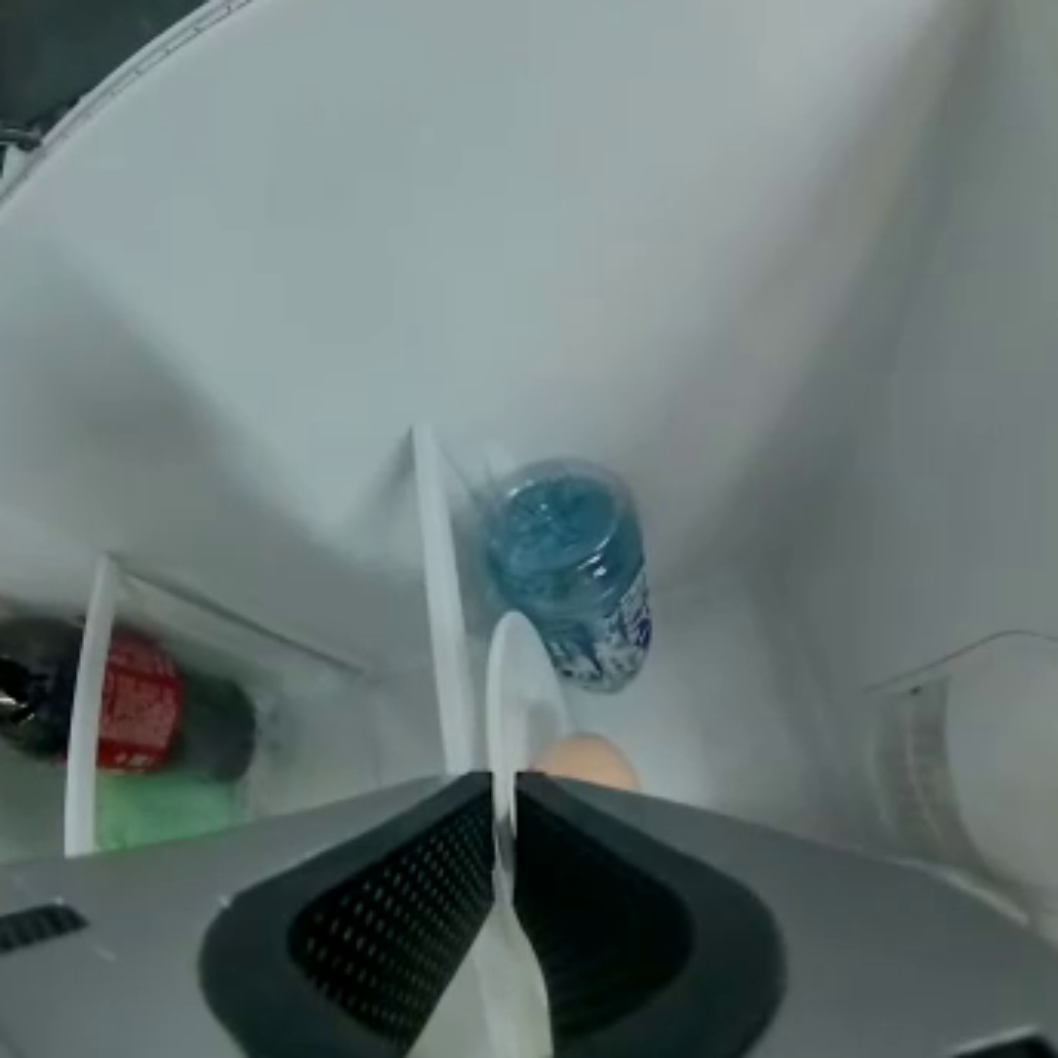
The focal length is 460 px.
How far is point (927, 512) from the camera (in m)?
0.174
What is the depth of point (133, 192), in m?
0.085
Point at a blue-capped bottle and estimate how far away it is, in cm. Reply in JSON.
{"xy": [567, 567], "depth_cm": 18.3}
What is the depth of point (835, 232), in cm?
12.9
